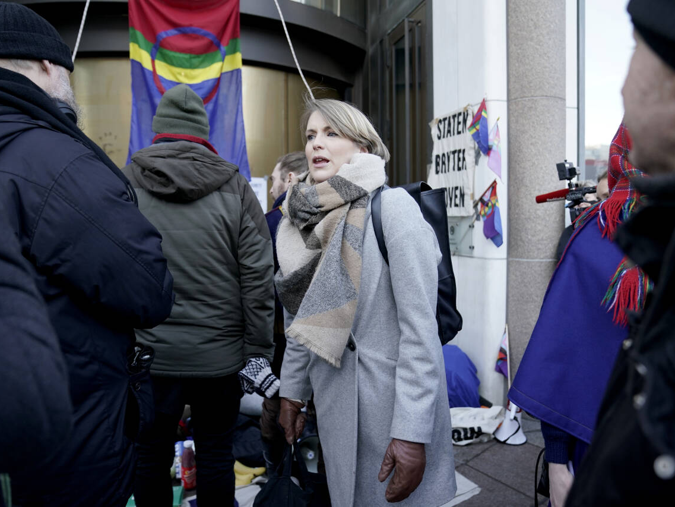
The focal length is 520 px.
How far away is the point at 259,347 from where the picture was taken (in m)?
2.51

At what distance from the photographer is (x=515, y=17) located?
153 inches

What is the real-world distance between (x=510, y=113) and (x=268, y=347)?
2696mm

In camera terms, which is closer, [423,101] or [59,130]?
[59,130]

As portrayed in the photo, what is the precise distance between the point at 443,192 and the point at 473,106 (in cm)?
224

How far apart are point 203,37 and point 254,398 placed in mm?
3119

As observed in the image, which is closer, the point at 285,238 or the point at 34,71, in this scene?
the point at 34,71

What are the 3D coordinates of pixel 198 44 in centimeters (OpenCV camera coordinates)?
(-122, -184, 460)

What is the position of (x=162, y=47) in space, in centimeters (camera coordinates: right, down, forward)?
(-151, -178, 452)

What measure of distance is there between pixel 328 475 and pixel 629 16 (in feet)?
5.54

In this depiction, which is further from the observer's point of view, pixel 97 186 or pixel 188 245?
pixel 188 245

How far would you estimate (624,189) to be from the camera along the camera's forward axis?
1355 millimetres

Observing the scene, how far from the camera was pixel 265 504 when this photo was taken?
6.13 feet

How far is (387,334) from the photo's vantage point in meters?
1.74

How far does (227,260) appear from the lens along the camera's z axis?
2.44 meters

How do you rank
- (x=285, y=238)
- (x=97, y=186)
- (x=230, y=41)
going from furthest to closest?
(x=230, y=41)
(x=285, y=238)
(x=97, y=186)

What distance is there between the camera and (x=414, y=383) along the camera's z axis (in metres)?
1.61

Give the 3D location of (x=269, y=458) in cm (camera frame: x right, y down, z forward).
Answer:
(-40, 121, 308)

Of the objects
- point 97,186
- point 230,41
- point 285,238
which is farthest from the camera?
point 230,41

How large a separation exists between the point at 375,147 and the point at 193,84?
314cm

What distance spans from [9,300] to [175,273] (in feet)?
4.53

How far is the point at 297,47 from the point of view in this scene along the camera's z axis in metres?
6.14

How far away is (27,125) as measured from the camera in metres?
1.31
